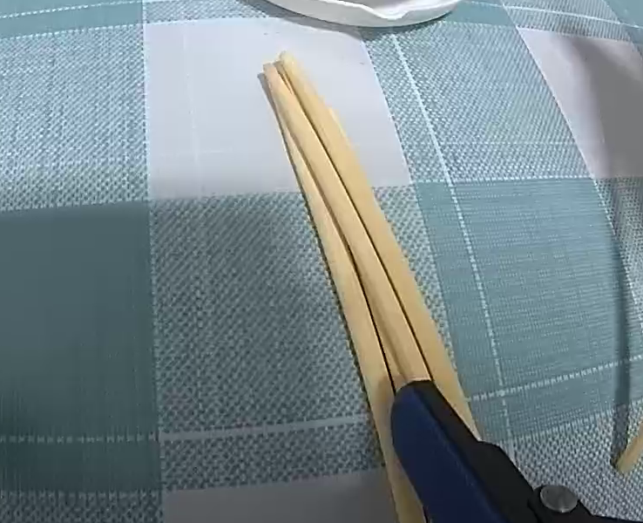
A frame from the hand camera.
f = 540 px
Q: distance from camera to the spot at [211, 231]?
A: 136 millimetres.
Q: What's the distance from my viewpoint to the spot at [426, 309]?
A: 136 millimetres.
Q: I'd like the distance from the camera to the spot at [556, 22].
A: 205 millimetres.
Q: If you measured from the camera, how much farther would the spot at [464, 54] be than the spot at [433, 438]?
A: 82 millimetres.
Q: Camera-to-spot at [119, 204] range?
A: 134 millimetres.
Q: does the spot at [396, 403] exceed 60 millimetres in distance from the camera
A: Yes.
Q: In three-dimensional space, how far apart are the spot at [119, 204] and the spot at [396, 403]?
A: 86 millimetres.
